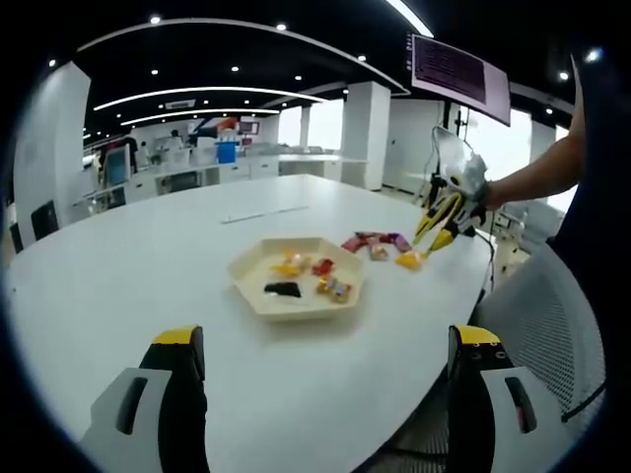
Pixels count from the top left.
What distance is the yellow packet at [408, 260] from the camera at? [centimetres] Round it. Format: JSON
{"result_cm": 40}
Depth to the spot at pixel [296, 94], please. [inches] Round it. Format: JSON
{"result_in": 181}
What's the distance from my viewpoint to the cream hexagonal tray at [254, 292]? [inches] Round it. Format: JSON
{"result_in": 11}
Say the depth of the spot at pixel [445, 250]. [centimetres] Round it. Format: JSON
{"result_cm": 48}
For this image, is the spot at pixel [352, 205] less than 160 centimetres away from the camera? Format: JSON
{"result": true}
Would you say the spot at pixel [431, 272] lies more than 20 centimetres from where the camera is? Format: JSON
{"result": true}
